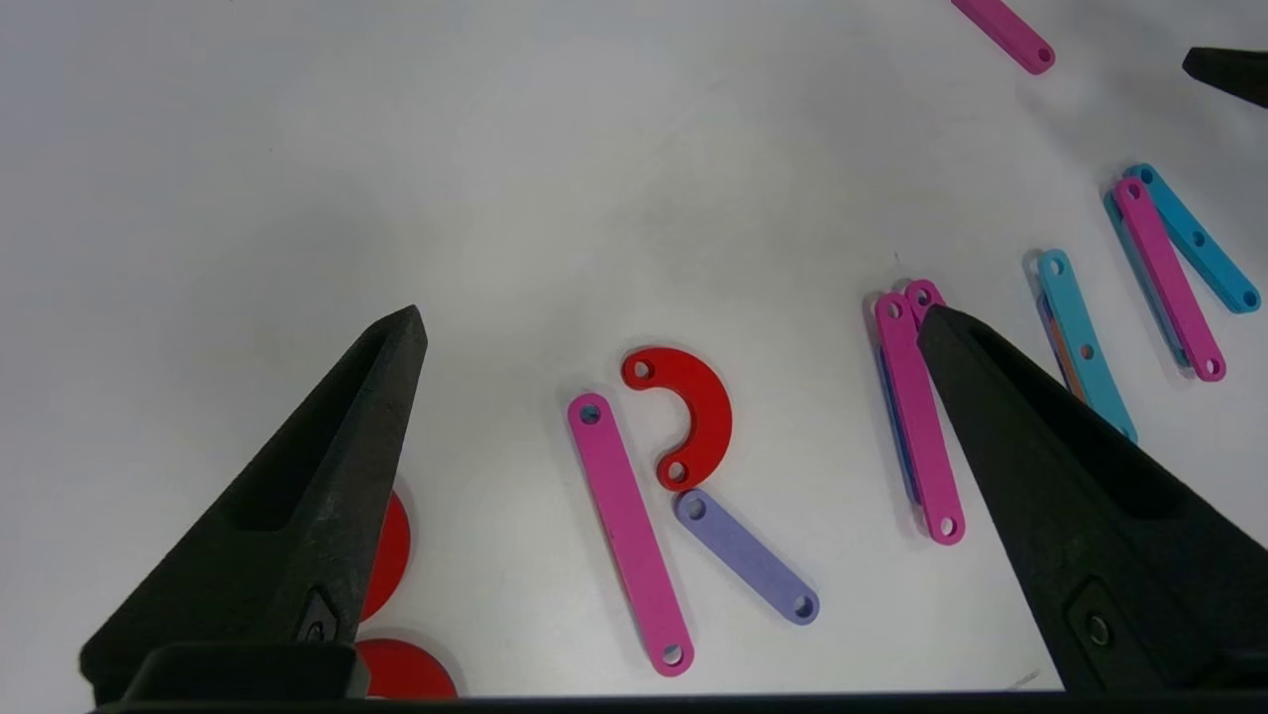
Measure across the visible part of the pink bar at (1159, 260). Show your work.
True size ≈ 12.9 cm
Endpoints: (1123, 178), (1214, 381)
Apparent size = √((1214 − 1123)² + (381 − 178)²) = 222 px
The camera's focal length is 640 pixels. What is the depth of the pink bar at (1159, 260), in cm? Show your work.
Depth = focal length × true size ÷ apparent size = 640 × 12.9 ÷ 222 = 37.2 cm
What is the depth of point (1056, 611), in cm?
8.6
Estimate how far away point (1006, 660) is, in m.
0.327
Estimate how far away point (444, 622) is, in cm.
27.3
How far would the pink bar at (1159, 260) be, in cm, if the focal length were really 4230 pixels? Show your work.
Depth = focal length × true size ÷ apparent size = 4230 × 12.9 ÷ 222 = 245.8 cm
